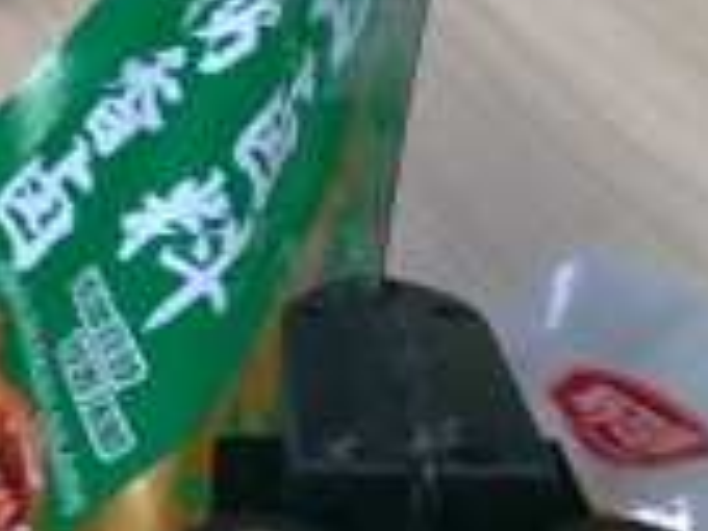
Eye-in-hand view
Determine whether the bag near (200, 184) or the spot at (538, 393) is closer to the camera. the bag near (200, 184)
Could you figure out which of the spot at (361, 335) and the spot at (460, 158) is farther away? the spot at (460, 158)
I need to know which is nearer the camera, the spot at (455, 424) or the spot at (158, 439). the spot at (455, 424)
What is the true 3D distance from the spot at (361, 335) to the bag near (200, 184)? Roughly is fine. 56 millimetres
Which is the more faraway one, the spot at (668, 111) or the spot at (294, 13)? the spot at (668, 111)
